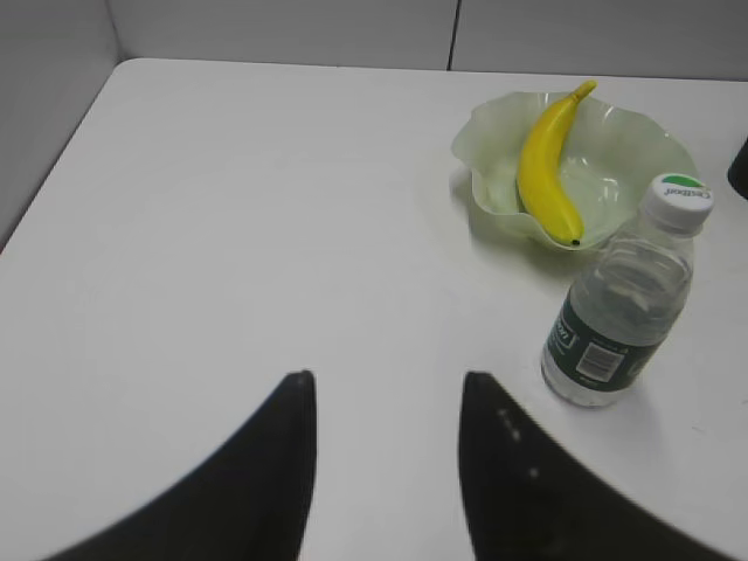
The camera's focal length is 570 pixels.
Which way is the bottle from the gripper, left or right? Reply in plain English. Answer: In this image, the bottle sits on the gripper's right.
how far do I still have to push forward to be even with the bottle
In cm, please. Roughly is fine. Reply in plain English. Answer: Along the gripper's pointing direction, the bottle lies ahead of the fingertips by 20 centimetres.
